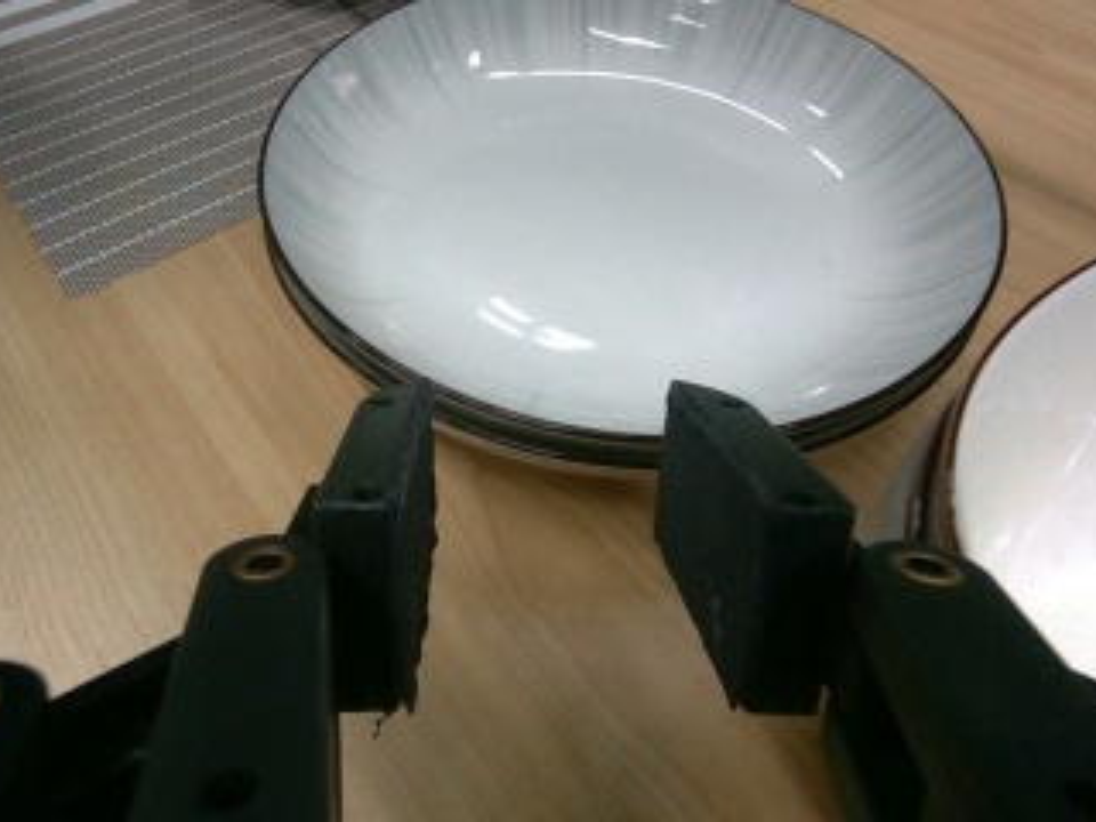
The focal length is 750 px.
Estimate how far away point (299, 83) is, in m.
0.201
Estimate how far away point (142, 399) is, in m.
0.190
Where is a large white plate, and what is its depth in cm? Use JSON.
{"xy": [625, 207], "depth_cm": 21.4}
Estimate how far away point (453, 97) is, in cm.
23.1
